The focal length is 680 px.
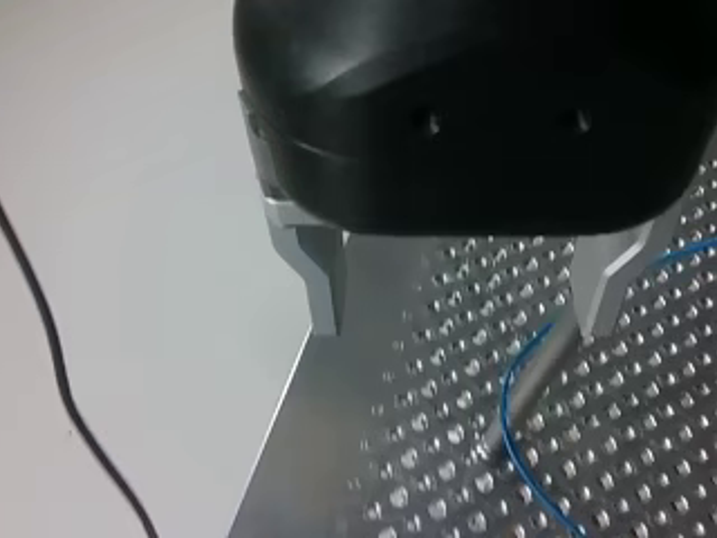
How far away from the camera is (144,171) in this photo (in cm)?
44.0

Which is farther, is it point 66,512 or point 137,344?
point 137,344

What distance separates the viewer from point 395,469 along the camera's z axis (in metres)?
0.342

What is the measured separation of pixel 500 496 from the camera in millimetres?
337

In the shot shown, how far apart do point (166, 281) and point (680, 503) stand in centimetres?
30.4

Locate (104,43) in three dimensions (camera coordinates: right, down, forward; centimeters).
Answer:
(-17.8, -15.8, 50.1)

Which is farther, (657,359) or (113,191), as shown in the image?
(113,191)

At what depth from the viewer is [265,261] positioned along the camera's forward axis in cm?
40.8

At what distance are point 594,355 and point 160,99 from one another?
327 millimetres

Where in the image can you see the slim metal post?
(534, 379)

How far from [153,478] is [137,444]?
0.064ft

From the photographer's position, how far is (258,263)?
407 millimetres

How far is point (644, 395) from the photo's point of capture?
0.371 meters

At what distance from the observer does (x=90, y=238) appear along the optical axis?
410 millimetres

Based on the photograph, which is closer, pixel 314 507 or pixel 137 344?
pixel 314 507

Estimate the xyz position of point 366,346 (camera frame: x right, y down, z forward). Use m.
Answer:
(0.004, 0.043, 0.379)

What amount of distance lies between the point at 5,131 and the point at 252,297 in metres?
0.200

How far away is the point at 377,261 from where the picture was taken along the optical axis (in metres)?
0.409
